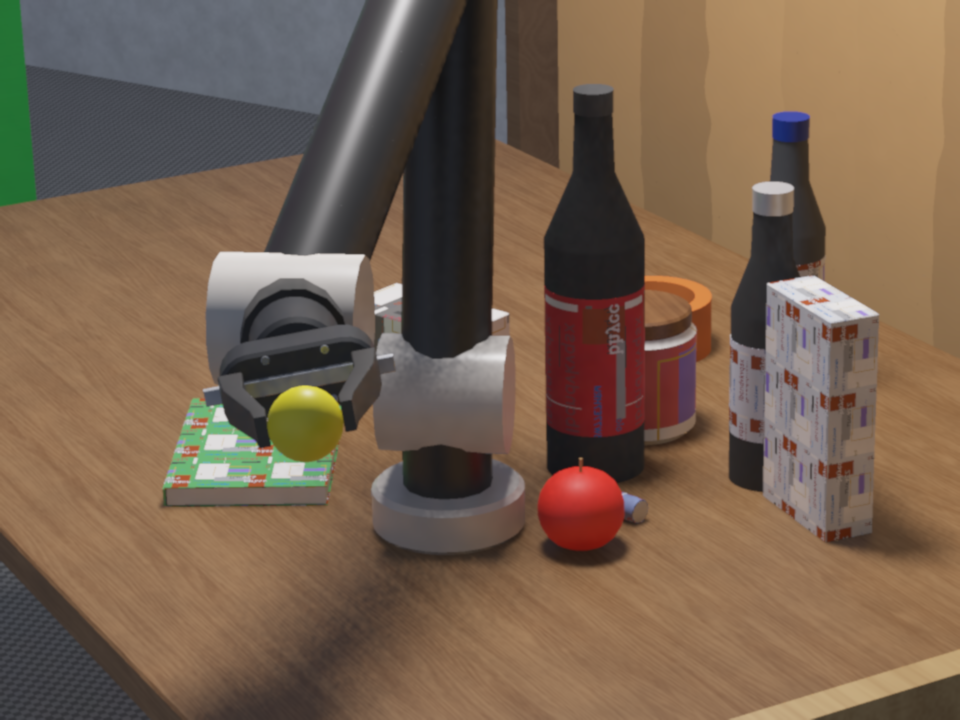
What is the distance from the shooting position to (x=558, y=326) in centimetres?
200.9

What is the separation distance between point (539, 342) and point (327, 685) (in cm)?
64.7

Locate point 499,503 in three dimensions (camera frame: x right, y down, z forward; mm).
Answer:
(14, 103, 1931)

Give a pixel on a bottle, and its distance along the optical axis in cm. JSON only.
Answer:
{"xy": [594, 307], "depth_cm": 199.0}

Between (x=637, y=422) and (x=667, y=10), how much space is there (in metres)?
0.87

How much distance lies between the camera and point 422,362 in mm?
1907

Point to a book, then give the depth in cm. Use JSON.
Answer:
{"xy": [239, 468], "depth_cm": 204.5}

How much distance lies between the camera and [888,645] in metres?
1.78

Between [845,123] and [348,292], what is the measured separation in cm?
102.5

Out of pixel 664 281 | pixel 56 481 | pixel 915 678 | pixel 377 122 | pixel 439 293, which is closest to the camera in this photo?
pixel 915 678

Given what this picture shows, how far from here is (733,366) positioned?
2007mm

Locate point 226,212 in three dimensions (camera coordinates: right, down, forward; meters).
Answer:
(-0.256, -0.149, 2.701)

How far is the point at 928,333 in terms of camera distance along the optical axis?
2.52 metres

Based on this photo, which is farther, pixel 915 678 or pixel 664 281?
pixel 664 281

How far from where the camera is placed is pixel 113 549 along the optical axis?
1951 millimetres

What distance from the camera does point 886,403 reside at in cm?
218.5

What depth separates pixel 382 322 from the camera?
2201mm

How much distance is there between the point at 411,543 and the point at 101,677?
4.249ft
